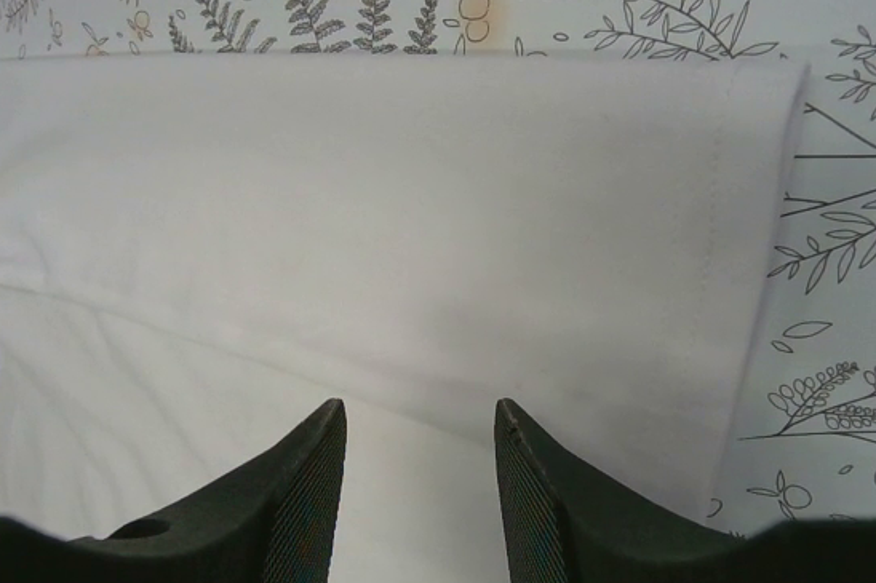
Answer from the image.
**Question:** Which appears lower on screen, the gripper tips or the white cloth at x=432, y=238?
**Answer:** the gripper tips

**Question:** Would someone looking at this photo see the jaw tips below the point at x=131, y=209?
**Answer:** yes

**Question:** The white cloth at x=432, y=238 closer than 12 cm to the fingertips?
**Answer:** yes

